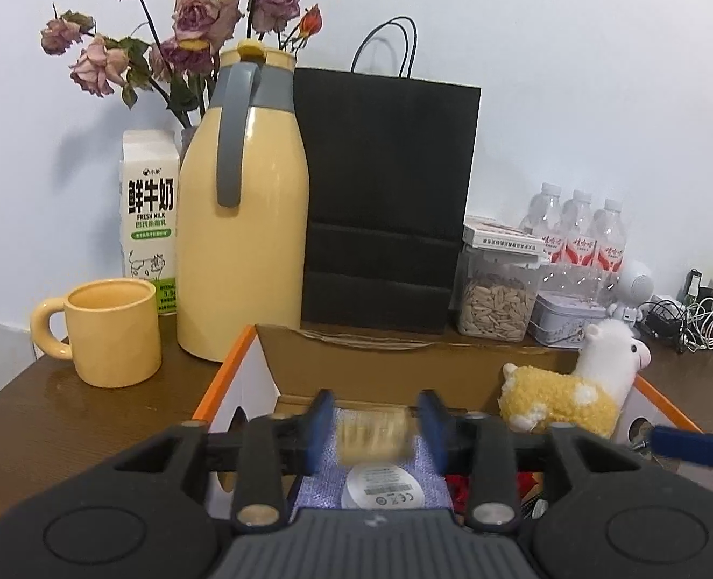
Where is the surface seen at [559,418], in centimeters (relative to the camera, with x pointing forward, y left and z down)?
(27.0, -15.5, 9.9)

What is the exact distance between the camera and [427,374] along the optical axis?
33.2 cm

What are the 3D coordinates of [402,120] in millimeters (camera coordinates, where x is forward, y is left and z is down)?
(464, -55, -209)

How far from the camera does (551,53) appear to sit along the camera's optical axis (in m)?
0.523

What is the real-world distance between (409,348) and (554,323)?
299 mm

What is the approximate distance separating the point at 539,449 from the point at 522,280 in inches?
17.70

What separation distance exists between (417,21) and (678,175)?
567 mm

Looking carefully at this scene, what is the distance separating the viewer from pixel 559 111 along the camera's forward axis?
55.3 centimetres

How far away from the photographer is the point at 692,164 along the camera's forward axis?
56.3 centimetres

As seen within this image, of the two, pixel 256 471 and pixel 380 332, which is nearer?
pixel 256 471

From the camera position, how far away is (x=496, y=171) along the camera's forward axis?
0.587 metres

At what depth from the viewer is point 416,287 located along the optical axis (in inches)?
20.22

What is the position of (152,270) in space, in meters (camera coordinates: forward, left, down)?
(0.453, 0.254, -0.024)

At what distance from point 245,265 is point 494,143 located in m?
0.433

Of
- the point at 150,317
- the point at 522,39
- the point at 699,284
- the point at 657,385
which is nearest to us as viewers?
the point at 150,317

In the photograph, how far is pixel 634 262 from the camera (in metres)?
0.589

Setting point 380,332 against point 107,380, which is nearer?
point 107,380

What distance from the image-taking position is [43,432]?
23.3cm

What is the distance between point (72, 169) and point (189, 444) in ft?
2.390

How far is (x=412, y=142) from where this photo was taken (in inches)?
18.50

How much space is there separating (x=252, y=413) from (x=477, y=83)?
0.557 meters

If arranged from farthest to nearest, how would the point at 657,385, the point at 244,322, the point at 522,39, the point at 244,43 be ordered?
the point at 522,39 > the point at 657,385 > the point at 244,322 > the point at 244,43

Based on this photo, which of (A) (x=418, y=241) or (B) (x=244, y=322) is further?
(A) (x=418, y=241)
